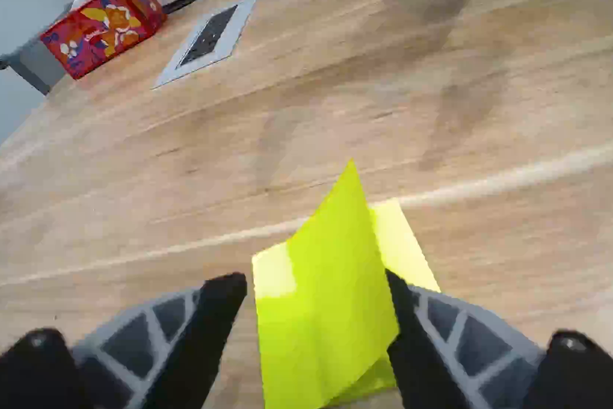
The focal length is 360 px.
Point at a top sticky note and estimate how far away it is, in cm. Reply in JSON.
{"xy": [328, 296], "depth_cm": 13.9}
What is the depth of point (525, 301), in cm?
12.1
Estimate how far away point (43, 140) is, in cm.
52.7
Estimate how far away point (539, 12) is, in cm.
23.4
